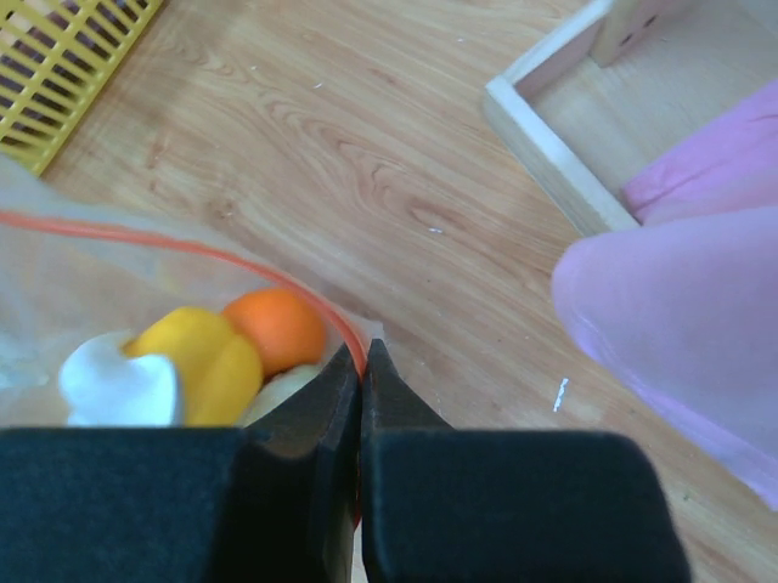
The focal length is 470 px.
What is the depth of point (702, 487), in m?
0.325
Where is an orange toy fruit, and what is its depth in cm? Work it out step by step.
Position in the image: (282, 324)
Endpoints: (256, 291), (304, 363)
Size in the image = √((304 − 256)² + (363 − 291)²) = 87 px
True size ≈ 5.0 cm
Depth = focal length × true size / size in the image = 470 × 5.0 / 87 = 27.0 cm
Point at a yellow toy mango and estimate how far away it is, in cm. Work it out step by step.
Position in the image: (216, 363)
Endpoints: (162, 318), (242, 413)
Size in the image = √((242 − 162)² + (413 − 318)²) = 124 px
True size ≈ 6.3 cm
Depth = focal length × true size / size in the image = 470 × 6.3 / 124 = 23.9 cm
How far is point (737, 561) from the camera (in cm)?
31.7
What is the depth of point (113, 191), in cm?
42.6
